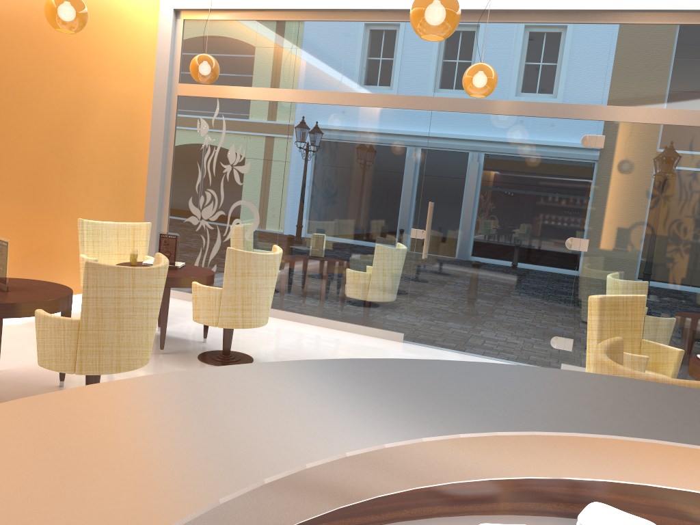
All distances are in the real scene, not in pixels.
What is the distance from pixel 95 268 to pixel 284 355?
2537 millimetres

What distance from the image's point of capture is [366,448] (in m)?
1.05

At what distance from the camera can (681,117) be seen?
5555 millimetres

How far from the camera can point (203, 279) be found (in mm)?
5344

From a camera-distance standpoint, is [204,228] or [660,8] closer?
[660,8]

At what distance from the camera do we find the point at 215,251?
291 inches

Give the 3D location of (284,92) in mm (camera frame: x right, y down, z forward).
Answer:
(-744, -1936, 6910)

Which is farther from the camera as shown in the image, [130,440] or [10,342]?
[10,342]

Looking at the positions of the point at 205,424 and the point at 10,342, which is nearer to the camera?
the point at 205,424

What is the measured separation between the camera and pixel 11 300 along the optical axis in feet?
12.0

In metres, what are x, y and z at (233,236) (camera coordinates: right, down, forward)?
(-1.40, -0.31, 7.28)

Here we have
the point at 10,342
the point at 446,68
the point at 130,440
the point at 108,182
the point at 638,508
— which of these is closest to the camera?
the point at 130,440

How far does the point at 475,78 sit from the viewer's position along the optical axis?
5.12 m

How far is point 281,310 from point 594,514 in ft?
19.4

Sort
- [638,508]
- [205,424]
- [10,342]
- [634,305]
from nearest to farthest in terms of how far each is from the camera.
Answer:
[205,424]
[638,508]
[634,305]
[10,342]

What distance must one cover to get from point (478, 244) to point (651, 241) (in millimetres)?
1619

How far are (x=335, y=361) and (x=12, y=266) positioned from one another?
17.8 ft

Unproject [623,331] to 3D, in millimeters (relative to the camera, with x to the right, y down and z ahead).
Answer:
(2129, 541, 4725)

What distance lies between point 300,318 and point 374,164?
197 centimetres

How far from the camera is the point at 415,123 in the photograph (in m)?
6.42

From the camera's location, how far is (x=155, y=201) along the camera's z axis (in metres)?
7.53

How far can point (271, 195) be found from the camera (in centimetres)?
707

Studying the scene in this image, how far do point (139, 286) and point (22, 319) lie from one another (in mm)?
3040
